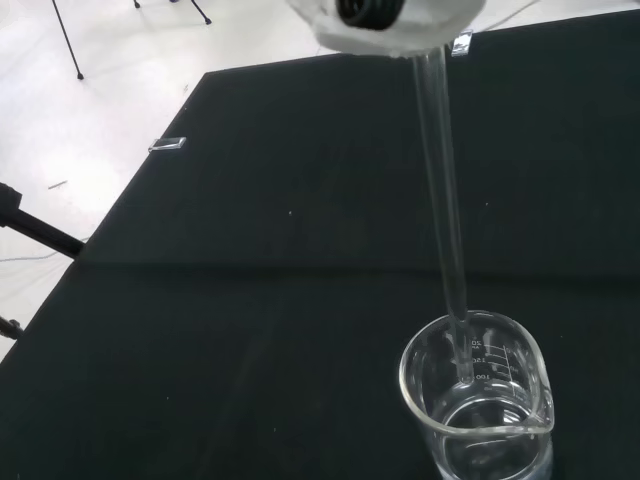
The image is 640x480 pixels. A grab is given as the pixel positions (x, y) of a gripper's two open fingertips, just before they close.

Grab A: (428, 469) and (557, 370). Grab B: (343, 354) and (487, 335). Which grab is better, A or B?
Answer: A

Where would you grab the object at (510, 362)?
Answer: [[390, 411], [565, 377]]

